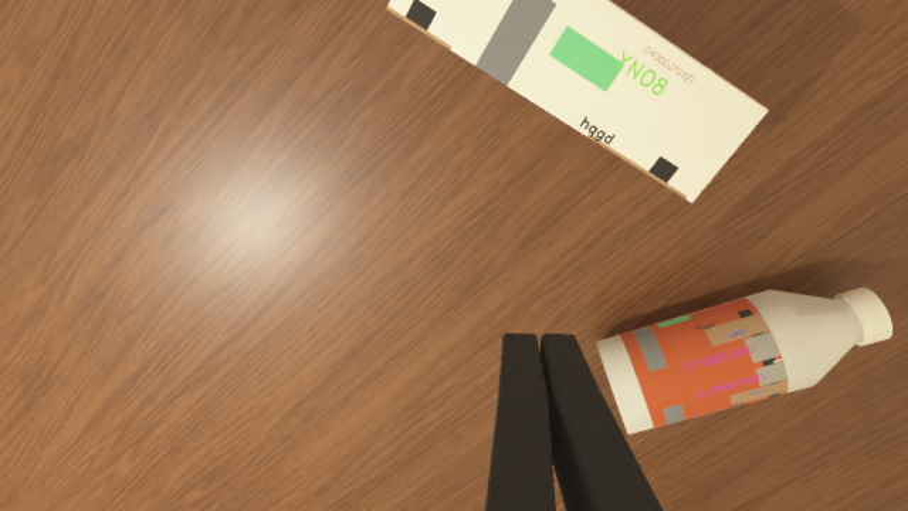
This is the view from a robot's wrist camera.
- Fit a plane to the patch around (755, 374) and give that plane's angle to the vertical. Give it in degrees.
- 80°.
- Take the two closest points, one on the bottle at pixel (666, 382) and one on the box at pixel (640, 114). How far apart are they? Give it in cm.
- 8.3 centimeters.
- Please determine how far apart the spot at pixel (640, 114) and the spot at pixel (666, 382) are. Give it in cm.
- 14.9 centimeters.
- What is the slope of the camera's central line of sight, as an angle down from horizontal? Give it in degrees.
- 66°.
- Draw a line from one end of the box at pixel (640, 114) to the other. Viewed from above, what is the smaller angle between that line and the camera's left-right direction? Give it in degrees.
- 31°.
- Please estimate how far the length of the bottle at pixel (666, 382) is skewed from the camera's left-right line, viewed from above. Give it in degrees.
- 22°.
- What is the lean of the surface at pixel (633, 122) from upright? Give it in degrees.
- 90°.
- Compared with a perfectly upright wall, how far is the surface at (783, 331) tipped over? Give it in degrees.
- 44°.
